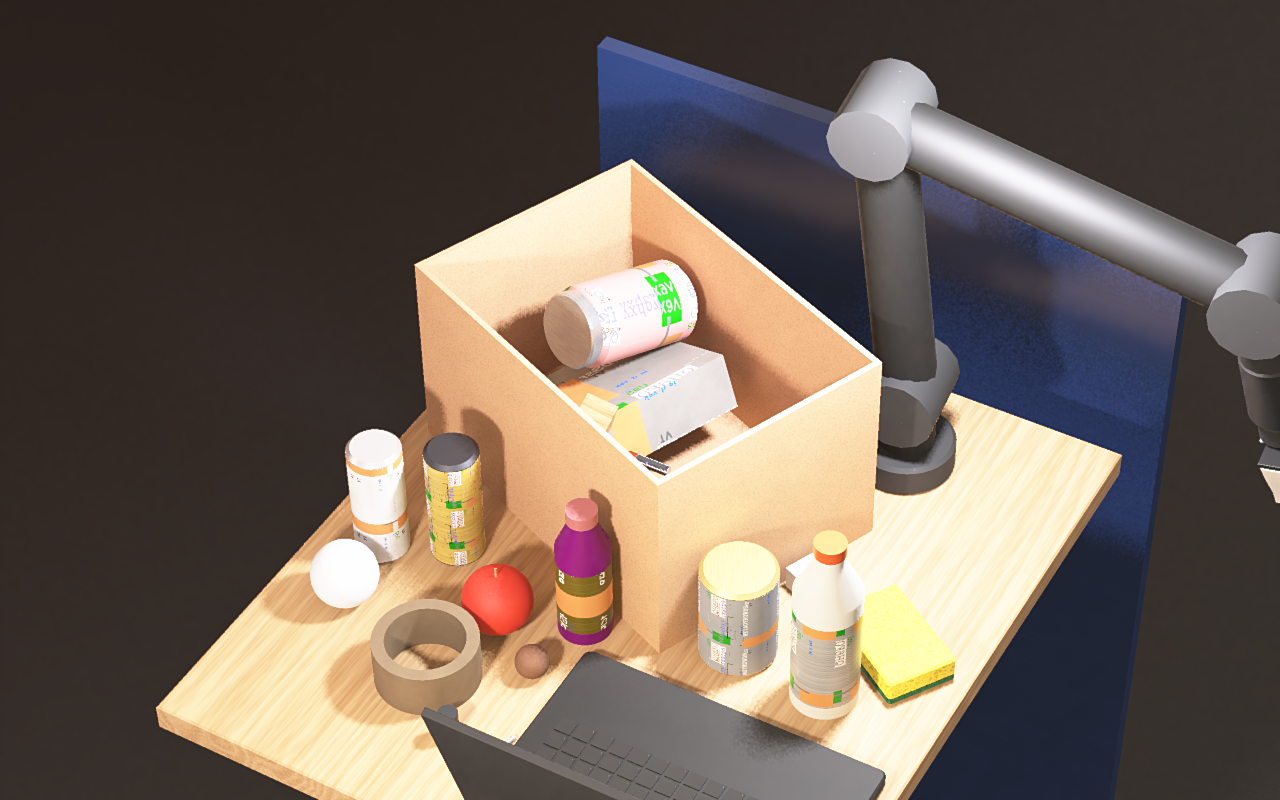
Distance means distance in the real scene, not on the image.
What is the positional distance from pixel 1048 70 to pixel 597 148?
2.480 ft

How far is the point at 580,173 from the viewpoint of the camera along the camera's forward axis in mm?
4769

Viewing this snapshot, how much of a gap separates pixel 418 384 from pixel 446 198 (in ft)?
1.395

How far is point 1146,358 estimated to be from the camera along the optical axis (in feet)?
9.999

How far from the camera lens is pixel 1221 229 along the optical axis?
4.651 m

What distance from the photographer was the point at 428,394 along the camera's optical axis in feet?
9.887

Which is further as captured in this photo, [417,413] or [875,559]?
[417,413]

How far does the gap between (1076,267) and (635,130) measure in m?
0.505

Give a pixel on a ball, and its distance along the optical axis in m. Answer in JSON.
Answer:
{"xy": [344, 573], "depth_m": 2.834}

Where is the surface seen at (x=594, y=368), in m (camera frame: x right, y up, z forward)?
(-0.045, 0.031, 3.016)

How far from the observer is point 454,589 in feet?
9.499

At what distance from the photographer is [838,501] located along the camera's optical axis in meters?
2.879

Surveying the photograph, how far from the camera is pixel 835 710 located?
2.764 m

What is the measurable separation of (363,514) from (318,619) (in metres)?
0.107

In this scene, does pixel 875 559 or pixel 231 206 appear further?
pixel 231 206

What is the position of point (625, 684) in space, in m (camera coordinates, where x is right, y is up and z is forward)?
(-0.013, -0.261, 2.789)

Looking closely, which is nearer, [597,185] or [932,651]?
[932,651]

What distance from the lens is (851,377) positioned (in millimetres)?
2781
